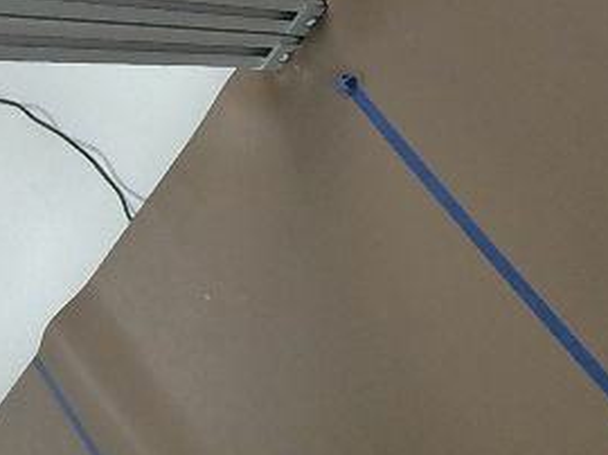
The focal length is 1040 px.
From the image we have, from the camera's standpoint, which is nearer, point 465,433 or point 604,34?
point 604,34

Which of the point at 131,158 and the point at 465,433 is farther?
the point at 131,158

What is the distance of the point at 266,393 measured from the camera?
0.783 metres

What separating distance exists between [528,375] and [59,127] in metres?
0.586

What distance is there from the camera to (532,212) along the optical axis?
2.073ft

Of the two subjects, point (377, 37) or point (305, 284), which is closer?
point (377, 37)

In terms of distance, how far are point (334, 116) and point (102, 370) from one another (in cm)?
31.7

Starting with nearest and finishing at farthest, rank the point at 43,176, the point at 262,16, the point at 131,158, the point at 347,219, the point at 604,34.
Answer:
the point at 604,34 → the point at 262,16 → the point at 347,219 → the point at 131,158 → the point at 43,176

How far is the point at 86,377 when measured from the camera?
2.964ft

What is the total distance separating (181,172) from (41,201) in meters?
0.316

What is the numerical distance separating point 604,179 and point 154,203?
375mm

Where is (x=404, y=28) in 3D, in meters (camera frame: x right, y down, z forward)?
(0.065, -0.131, 0.674)

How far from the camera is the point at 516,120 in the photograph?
0.631m

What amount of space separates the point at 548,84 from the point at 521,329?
154mm

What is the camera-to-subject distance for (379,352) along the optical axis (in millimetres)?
717

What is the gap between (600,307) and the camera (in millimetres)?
612

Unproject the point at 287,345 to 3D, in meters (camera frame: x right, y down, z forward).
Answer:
(-0.011, 0.084, 0.766)

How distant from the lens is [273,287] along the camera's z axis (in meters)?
0.767

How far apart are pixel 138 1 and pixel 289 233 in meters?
0.229

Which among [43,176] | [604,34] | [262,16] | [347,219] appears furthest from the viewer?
[43,176]

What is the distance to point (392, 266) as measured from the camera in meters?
0.701

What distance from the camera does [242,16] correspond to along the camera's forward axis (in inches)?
25.76

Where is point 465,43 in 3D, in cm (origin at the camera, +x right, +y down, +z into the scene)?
(10.2, -11.6, 64.8)
